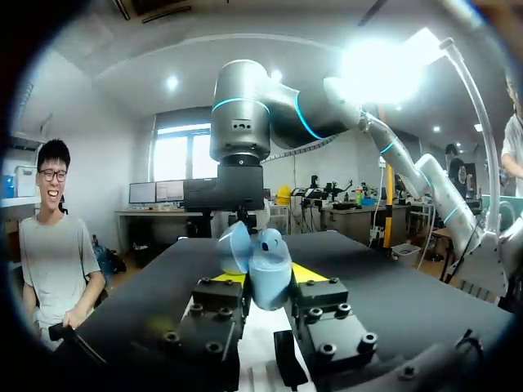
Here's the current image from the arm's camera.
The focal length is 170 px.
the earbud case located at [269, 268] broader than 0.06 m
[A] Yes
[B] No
B
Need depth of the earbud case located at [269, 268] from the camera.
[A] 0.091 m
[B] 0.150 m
A
